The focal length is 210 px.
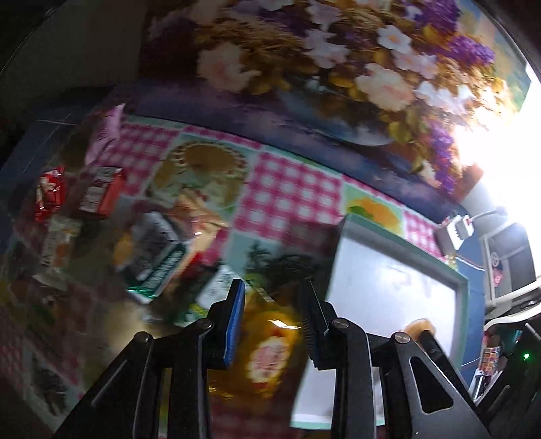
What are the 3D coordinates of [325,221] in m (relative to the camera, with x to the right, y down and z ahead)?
(0.068, -0.013, 0.247)

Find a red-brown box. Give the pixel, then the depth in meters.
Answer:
[101,194], 0.174 meters

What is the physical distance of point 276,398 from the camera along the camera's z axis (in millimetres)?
155

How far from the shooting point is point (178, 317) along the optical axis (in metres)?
0.139

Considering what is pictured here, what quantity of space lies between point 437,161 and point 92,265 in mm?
476

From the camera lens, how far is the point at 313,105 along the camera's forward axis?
0.223 m

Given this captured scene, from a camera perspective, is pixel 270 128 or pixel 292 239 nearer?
pixel 292 239

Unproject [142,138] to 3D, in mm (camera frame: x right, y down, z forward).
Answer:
(-188, -137, 242)

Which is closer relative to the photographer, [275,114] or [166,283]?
[166,283]

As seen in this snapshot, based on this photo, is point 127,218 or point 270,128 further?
point 270,128

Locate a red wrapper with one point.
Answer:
(49, 194)

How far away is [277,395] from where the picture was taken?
15.7cm

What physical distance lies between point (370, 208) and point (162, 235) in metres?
0.265

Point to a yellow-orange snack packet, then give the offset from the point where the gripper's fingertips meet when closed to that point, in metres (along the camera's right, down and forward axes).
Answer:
[267, 351], offset (-0.001, 0.057, 0.009)

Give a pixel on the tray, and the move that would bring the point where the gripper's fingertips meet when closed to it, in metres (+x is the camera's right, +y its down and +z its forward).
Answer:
(399, 284), offset (0.174, 0.036, 0.101)

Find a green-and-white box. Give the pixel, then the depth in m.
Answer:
[157, 263], 0.133 m

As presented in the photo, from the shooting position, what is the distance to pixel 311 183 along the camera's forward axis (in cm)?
26.6

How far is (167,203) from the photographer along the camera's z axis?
0.700 feet

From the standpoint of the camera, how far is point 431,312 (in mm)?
225

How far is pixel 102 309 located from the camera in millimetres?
151

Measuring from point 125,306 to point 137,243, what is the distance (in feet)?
0.169

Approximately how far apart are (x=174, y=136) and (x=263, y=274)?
0.228m
